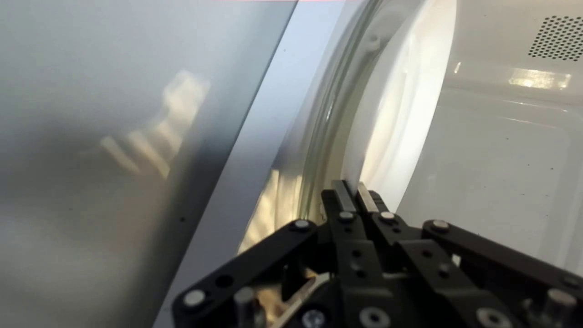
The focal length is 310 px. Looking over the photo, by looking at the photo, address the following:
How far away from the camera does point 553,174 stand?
32.9 centimetres

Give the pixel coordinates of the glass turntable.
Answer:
(314, 155)

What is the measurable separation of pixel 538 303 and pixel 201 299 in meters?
0.097

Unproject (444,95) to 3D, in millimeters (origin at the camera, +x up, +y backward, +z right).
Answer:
(83, -381, 193)

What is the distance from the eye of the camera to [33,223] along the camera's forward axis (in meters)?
0.107

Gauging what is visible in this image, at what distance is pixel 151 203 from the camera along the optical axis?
0.146 meters

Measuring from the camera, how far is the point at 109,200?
0.128 meters

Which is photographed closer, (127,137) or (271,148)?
(127,137)

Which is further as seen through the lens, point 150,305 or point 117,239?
point 150,305

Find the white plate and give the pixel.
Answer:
(410, 104)

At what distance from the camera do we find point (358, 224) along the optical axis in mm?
121

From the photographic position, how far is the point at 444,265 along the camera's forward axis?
0.090 meters

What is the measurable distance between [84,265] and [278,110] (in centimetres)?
10.9

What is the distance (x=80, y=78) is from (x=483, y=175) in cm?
38.7

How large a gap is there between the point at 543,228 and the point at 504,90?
0.495ft

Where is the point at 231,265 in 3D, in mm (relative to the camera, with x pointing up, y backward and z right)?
(-32, -97, -17)

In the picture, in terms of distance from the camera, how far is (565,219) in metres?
0.312

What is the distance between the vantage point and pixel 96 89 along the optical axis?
0.366 ft
